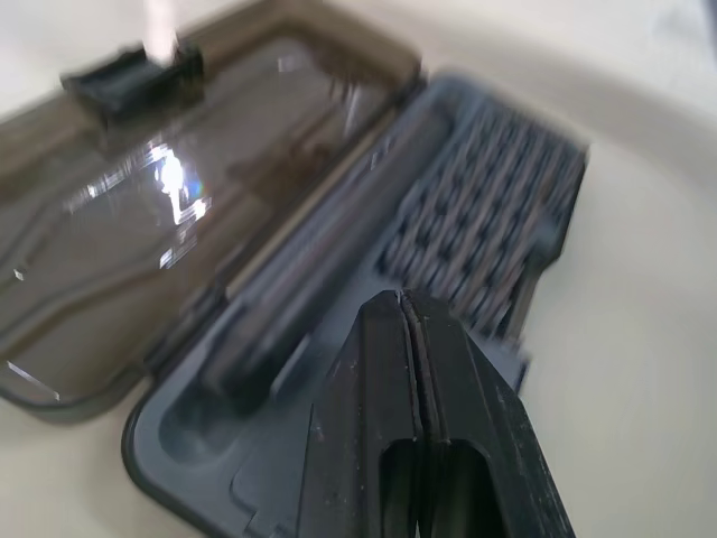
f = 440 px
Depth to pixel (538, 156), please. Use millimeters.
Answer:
187
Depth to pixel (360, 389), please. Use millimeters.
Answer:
62
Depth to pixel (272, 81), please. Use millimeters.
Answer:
193
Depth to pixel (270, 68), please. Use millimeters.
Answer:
197
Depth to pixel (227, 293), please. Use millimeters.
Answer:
118
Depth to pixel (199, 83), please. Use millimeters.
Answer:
177
